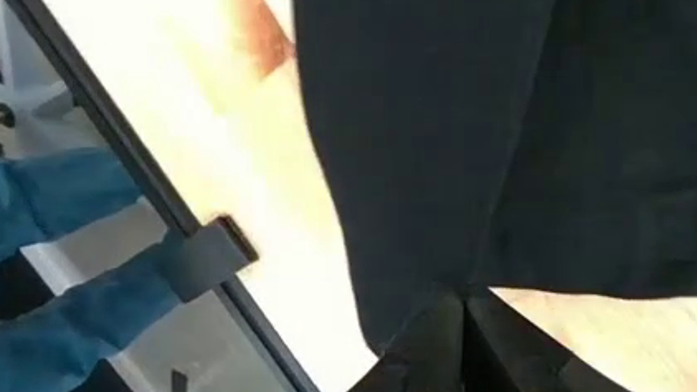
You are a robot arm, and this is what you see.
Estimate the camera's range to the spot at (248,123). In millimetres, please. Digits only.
223

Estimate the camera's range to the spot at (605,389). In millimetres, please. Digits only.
61

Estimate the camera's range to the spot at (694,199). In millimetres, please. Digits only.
157

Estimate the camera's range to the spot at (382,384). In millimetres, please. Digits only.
64

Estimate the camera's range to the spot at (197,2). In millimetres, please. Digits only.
212

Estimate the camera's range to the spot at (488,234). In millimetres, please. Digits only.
193

